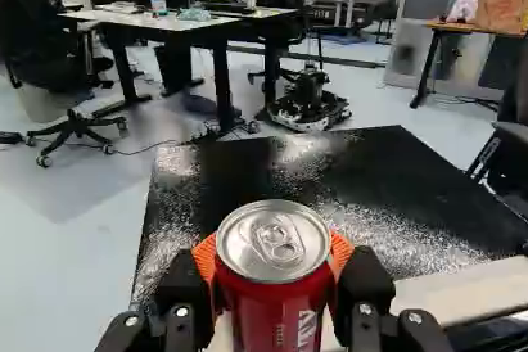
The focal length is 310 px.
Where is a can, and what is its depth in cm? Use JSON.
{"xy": [275, 275], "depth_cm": 13.1}
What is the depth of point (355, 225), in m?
0.37
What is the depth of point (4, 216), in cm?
155.4
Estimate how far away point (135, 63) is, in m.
4.06
